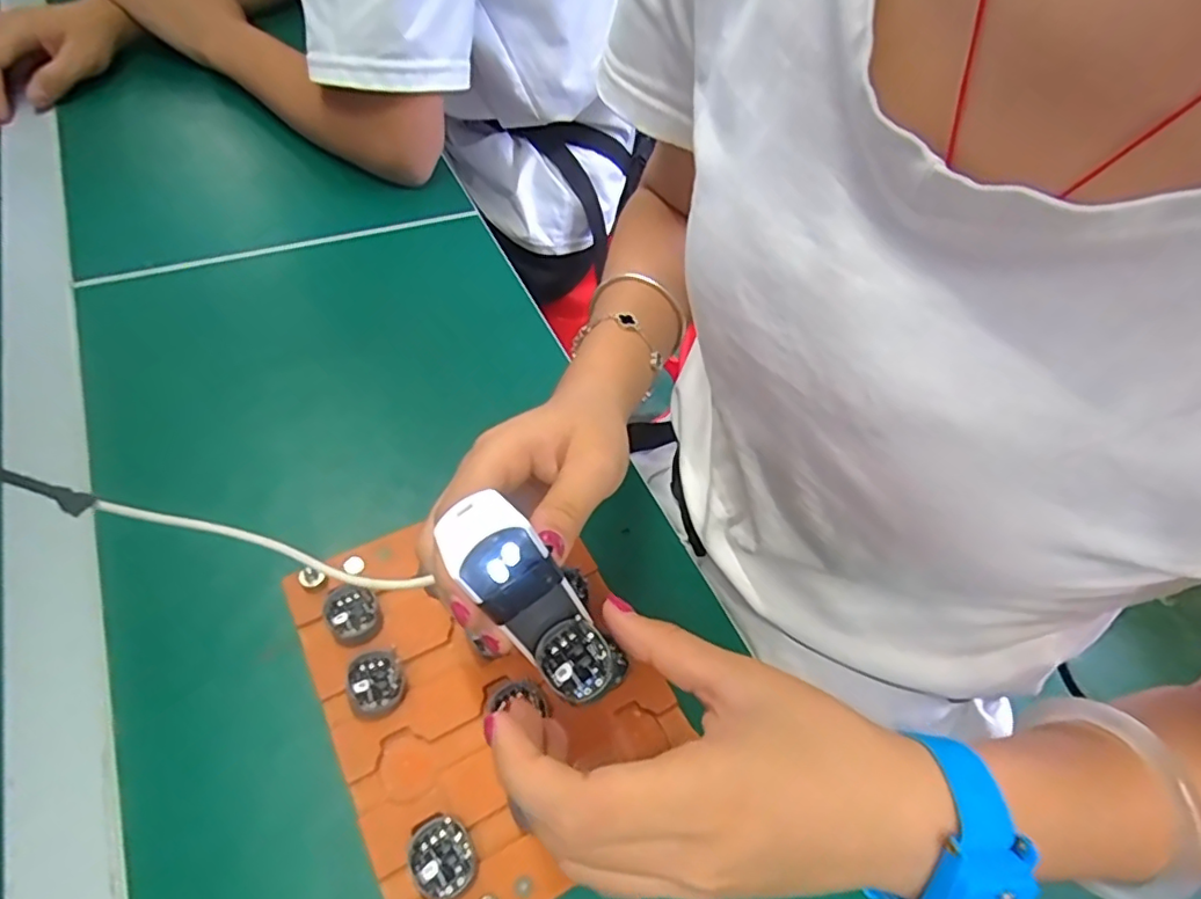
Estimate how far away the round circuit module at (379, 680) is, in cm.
30.5
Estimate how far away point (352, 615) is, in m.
0.318
